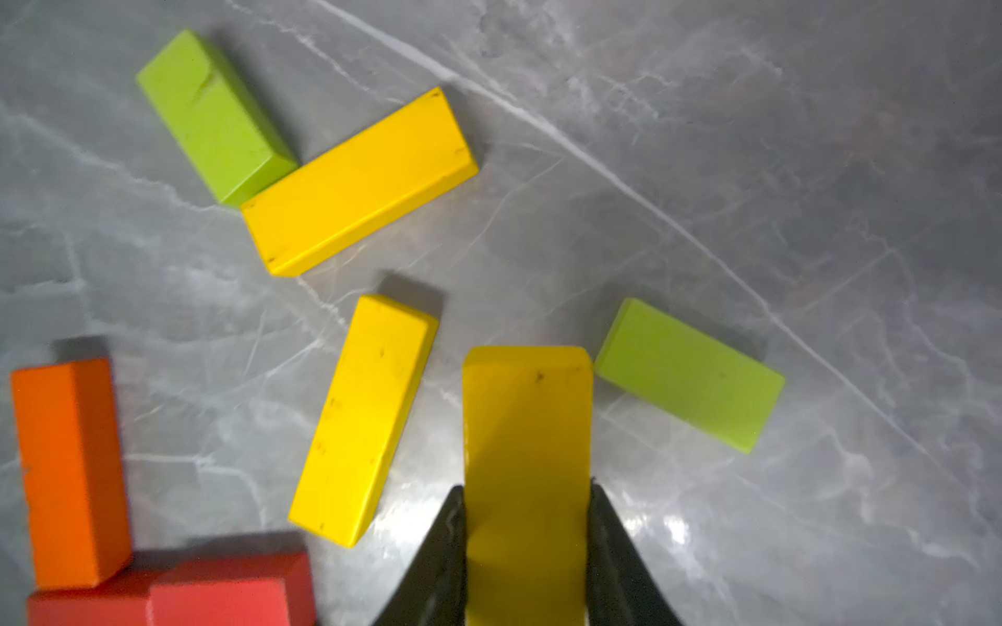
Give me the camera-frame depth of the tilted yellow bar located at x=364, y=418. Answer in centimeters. 13.7 centimeters.
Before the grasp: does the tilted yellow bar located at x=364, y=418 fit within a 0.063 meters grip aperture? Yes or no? Yes.
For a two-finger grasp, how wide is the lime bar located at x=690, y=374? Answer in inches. 1.2 inches.
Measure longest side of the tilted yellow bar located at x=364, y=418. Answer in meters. 0.093 meters.
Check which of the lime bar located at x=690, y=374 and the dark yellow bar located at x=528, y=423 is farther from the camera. The lime bar.
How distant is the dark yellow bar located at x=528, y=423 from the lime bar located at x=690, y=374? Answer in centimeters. 8.0 centimeters.
